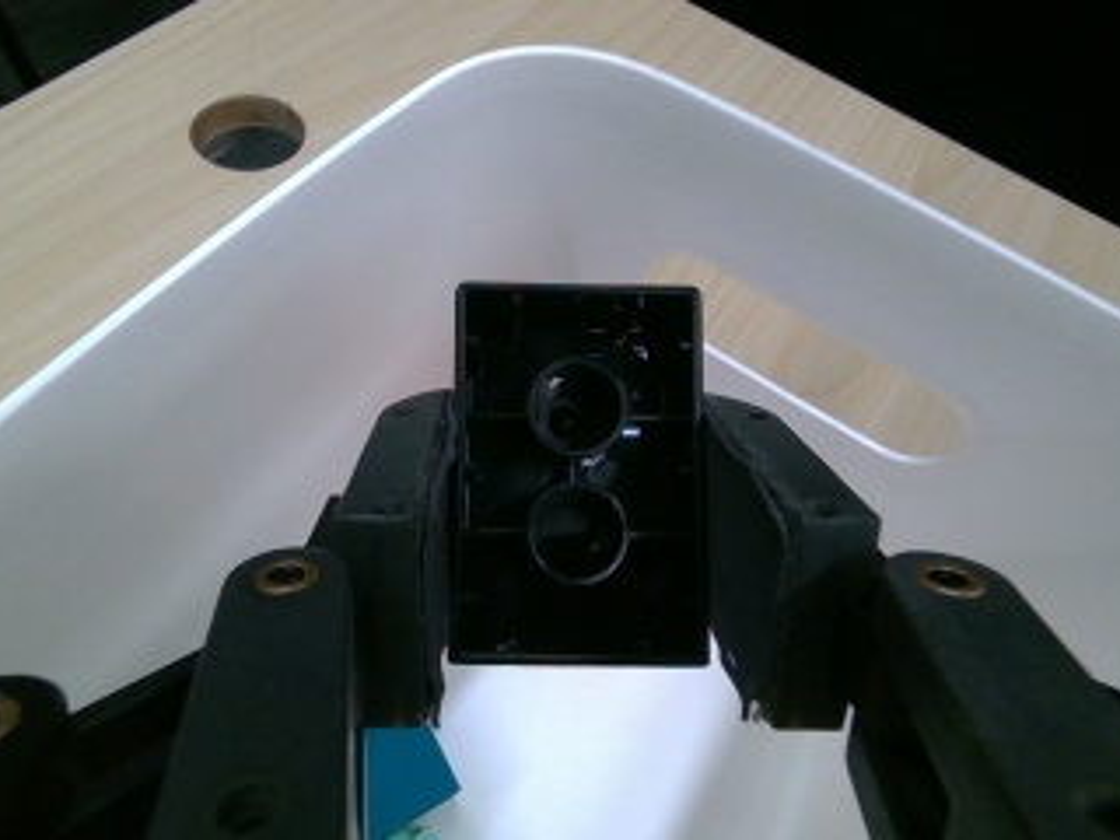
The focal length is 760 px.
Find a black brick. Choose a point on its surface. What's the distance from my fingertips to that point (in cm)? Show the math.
Where the fingertips would meet: pixel (575, 470), depth ≈ 11.4 cm
Black brick: pixel (575, 477), depth ≈ 8.9 cm
Forward = object depth − fingertip depth = 8.9 − 11.4 = -2.5 cm
Right of the fingertips ≈ -0.2 cm
Down from the fingertips ≈ -0.1 cm
Straight-line distance = √(forward² + right² + down²) = √((-2.5)² + (-0.2)² + (-0.1)²) = 2.5 cm
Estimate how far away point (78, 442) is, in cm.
11.4
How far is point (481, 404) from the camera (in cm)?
9.1
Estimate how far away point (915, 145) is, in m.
0.40
